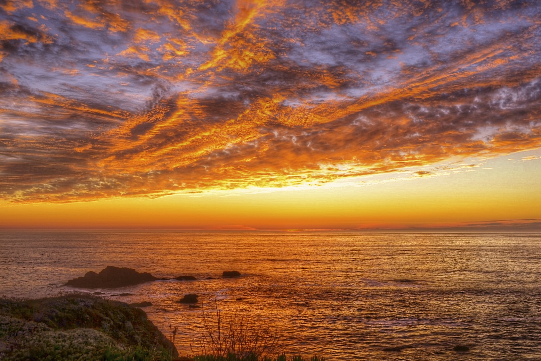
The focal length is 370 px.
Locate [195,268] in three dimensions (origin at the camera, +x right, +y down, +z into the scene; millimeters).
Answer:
(-12840, 15389, 64931)

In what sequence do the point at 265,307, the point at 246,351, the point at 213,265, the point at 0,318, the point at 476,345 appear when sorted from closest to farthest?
the point at 246,351
the point at 0,318
the point at 476,345
the point at 265,307
the point at 213,265

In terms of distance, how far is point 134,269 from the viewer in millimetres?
58027

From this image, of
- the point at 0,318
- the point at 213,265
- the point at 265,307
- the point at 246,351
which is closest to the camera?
the point at 246,351

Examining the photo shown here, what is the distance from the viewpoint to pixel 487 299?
32.0 meters

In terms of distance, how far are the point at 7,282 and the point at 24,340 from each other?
143ft

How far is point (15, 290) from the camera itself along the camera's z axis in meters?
39.3

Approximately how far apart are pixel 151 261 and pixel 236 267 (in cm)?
2011

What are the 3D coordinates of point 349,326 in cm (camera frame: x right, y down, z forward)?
(535, 992, 2429)

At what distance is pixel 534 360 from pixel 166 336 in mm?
19261

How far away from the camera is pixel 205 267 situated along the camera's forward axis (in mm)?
66222

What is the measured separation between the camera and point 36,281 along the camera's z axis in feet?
153

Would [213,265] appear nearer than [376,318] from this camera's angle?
No

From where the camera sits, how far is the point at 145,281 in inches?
1911

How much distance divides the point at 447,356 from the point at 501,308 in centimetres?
1488

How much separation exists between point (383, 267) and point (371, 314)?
113ft

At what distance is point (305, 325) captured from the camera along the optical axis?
81.8 feet

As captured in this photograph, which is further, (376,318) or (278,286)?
(278,286)

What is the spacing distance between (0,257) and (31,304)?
7909 cm

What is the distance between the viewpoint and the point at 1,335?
11.5 meters

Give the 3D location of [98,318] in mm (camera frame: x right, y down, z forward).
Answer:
(-6461, 5264, 14454)

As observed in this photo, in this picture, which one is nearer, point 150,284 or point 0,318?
point 0,318

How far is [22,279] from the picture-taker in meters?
48.4
